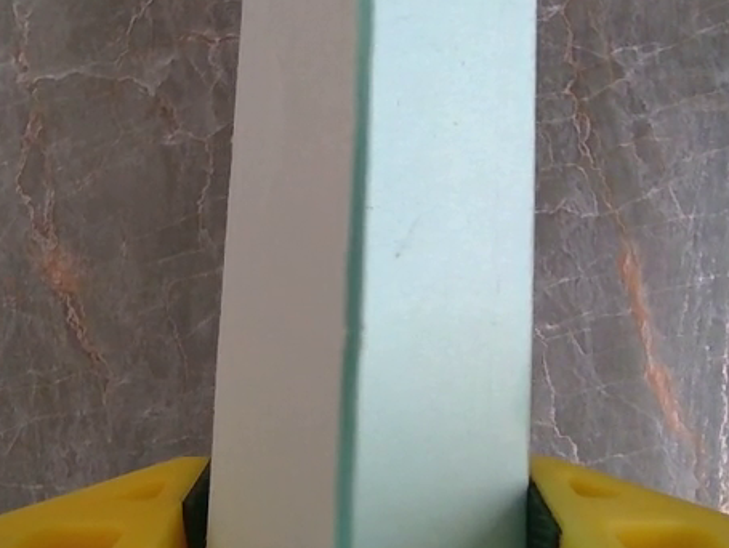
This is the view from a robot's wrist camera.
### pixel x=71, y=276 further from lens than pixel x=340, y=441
yes

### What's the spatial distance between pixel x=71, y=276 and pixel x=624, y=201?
6.5 inches

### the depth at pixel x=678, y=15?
7.3 inches

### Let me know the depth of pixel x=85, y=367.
7.3 inches

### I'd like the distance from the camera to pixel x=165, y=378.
7.2 inches

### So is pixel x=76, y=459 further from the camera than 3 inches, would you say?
yes

